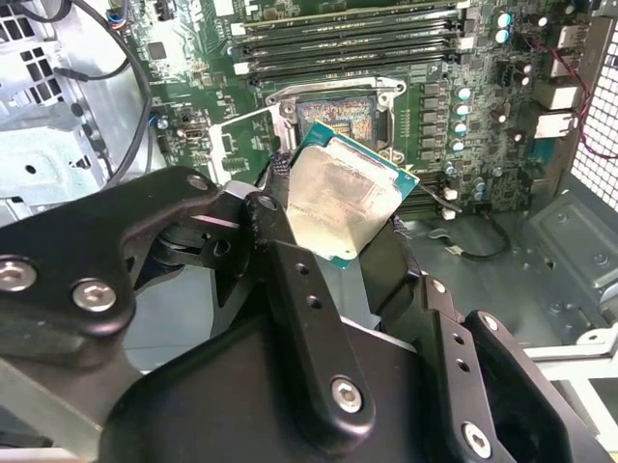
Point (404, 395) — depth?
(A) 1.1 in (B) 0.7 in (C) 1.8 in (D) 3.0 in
D
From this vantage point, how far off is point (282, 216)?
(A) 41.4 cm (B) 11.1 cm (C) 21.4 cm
B
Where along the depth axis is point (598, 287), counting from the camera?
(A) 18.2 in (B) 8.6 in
B
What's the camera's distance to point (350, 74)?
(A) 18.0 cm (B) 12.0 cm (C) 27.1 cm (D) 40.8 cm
C
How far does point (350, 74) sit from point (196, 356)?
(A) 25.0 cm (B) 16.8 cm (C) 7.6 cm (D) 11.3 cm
A
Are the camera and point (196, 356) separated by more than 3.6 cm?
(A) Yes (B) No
A
